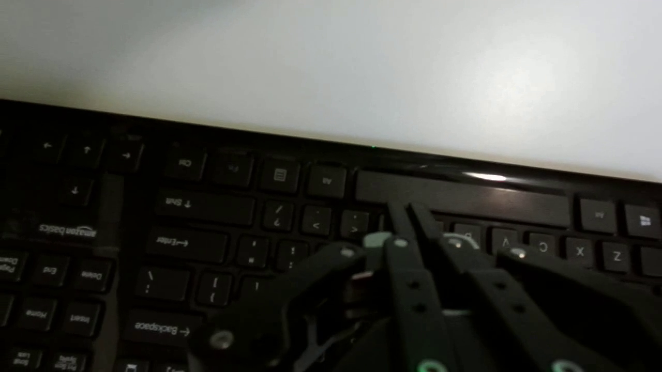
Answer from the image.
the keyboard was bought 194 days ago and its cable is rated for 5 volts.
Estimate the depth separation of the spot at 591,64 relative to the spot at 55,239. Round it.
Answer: That's about 5 centimetres.
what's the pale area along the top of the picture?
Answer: it's a plain, smooth white surface, like a tabletop.
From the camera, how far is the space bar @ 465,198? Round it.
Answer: The space bar @ 465,198 sits about 19 centimetres away.
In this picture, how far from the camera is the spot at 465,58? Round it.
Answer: The camera is 23 centimetres from the spot at 465,58.
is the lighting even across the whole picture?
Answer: no, the top is bright with a glare spot while the lower part is quite dark.
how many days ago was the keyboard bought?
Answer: it was bought 194 days ago.
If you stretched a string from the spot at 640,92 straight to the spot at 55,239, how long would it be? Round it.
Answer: It comes to 33 centimetres.
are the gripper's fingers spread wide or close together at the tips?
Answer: the tips are close together, with just a small gap between them.
